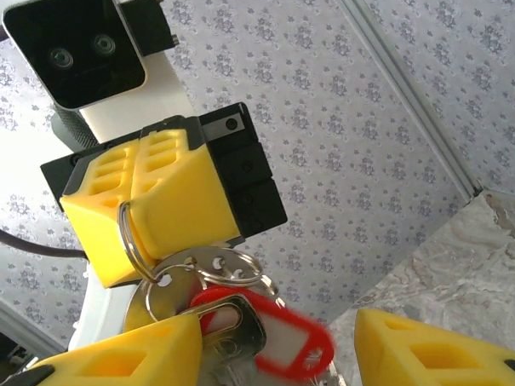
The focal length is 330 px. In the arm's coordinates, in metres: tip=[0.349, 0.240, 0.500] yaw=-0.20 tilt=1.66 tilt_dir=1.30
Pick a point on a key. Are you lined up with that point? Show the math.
Key: pixel (285, 341)
Going straight down, the gripper lands at: (306, 357)
Gap right in the picture ≈ -0.003 m
Gap up in the picture ≈ 0.005 m
Picture right, in the arm's axes = (cos(yaw), sin(yaw)) = (cos(-0.20), sin(-0.20)) = (0.980, -0.199)
Picture up, in the arm's axes = (-sin(yaw), cos(yaw)) = (0.199, 0.980)
Move = gap right · picture right + gap up · picture up = -0.003 · (0.980, -0.199) + 0.005 · (0.199, 0.980) = (-0.002, 0.005) m
New position = tip + move = (0.349, 0.240) + (-0.002, 0.005) = (0.347, 0.245) m
Length of the move = √((-0.002)² + 0.005²) = 0.005 m
Lined up (within 0.02 m)? 0.005 < 0.02, so yes
